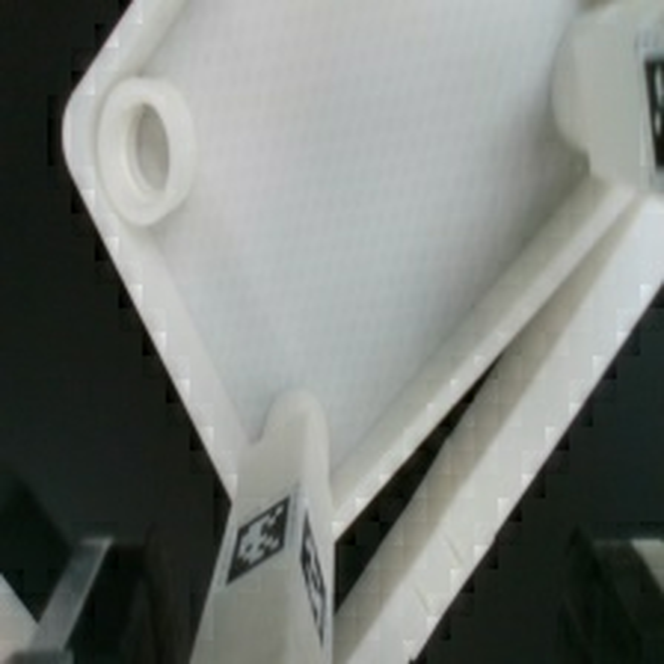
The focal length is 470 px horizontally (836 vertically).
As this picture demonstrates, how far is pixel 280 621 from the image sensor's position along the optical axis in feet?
0.428

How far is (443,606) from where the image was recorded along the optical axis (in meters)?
0.218

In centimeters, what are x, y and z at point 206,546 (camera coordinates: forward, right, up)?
(24.7, -6.9, -6.5)

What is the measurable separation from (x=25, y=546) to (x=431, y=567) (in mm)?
211

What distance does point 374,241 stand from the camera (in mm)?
218

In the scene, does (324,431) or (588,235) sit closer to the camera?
(588,235)

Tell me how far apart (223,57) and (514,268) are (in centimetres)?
14.1

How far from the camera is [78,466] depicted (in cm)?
24.1

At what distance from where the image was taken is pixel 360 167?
213 mm

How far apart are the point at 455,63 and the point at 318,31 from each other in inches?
2.37

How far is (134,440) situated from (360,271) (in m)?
0.124

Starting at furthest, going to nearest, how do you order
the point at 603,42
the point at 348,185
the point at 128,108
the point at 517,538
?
1. the point at 517,538
2. the point at 348,185
3. the point at 128,108
4. the point at 603,42

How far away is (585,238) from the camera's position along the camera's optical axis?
19.3 centimetres

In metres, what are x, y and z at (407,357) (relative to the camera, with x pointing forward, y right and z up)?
(0.227, 0.034, -0.008)

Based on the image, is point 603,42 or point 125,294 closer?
point 603,42

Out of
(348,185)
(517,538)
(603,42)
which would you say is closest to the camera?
(603,42)

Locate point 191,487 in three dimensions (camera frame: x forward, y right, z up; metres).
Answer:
(0.241, -0.075, -0.047)

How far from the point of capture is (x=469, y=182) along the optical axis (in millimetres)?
214

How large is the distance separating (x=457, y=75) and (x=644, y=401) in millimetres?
132

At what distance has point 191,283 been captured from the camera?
0.222 metres

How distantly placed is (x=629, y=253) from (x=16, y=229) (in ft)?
0.902

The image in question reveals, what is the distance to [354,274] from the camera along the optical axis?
221 millimetres

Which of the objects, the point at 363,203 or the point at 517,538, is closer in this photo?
the point at 363,203
